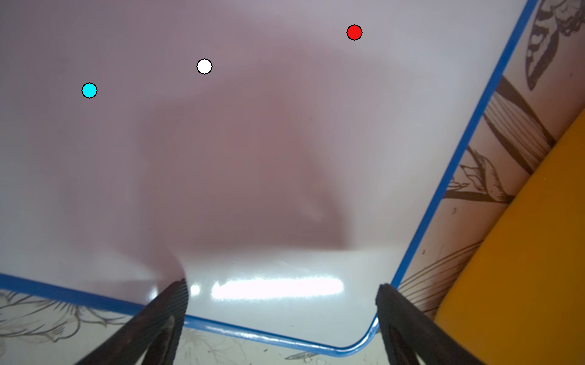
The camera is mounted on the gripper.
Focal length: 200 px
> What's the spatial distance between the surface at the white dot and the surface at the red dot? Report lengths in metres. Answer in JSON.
{"answer_m": 0.069}
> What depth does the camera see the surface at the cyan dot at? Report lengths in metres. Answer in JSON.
{"answer_m": 0.077}
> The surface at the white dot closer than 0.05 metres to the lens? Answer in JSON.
{"answer": false}
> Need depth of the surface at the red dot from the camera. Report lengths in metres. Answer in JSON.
{"answer_m": 0.094}
